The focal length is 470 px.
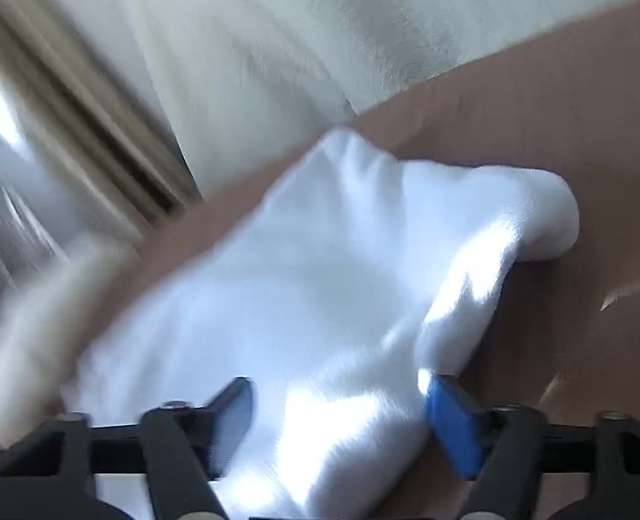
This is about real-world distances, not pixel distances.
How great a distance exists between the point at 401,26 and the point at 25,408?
2.475 ft

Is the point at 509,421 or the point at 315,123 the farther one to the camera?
the point at 315,123

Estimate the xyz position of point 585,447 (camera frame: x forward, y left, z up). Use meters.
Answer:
(0.076, -0.051, -0.036)

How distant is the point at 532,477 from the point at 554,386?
118mm

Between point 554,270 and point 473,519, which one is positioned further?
point 554,270

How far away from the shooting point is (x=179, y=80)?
863 millimetres

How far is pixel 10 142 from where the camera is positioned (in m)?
1.046

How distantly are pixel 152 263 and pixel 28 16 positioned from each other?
101.2 centimetres

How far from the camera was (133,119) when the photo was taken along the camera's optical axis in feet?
4.278

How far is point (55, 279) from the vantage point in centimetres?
59.9

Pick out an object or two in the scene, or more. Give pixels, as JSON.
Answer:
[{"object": "white garment", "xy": [322, 284]}]

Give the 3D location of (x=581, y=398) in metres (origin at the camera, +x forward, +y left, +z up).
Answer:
(0.156, -0.099, -0.052)

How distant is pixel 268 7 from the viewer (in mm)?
720

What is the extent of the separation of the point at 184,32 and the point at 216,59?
0.277ft

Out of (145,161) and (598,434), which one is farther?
(145,161)

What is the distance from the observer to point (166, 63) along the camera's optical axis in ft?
2.773

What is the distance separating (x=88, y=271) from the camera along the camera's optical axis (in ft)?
1.968

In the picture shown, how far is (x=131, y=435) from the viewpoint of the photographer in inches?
3.39
